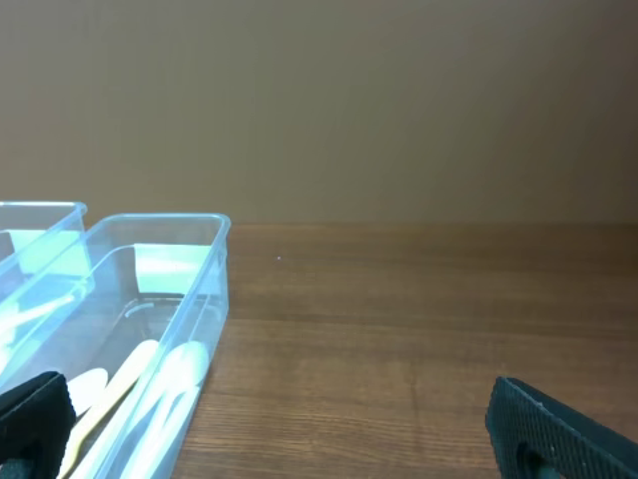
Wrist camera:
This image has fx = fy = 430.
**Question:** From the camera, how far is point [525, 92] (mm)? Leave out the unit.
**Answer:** 554

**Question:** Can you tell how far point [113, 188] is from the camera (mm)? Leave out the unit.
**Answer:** 614

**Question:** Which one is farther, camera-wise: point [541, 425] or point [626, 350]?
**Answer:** point [626, 350]

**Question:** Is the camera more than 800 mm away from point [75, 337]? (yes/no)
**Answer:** no

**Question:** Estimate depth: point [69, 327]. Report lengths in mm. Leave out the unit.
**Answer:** 404

